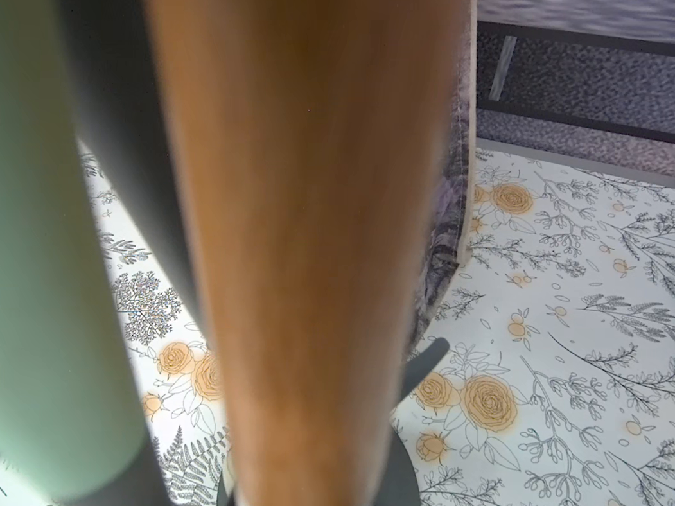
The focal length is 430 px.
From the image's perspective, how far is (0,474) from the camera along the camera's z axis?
317mm

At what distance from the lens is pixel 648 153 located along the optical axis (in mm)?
504

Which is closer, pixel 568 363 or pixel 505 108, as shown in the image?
pixel 568 363

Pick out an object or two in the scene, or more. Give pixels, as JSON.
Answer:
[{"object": "wood-handled utensil", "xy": [303, 167]}]

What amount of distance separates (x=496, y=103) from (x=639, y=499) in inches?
14.58

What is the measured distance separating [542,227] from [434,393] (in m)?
0.198

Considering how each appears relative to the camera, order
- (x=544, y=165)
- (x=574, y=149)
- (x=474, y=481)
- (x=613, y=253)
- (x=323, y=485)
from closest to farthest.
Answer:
(x=323, y=485) < (x=474, y=481) < (x=613, y=253) < (x=544, y=165) < (x=574, y=149)

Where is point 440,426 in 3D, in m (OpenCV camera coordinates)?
(0.075, 0.120, 0.344)

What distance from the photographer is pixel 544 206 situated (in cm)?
46.1

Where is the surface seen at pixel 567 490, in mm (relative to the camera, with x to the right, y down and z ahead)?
(154, 149, 323)

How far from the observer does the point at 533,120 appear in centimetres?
51.6

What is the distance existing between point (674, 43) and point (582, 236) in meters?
0.182

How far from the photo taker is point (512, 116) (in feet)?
1.706

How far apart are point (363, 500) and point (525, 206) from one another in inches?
17.43

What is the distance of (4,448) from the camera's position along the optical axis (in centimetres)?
5.8

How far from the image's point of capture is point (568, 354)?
376 mm

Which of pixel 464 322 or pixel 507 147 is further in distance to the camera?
pixel 507 147

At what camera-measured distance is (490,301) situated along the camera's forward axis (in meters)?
0.402
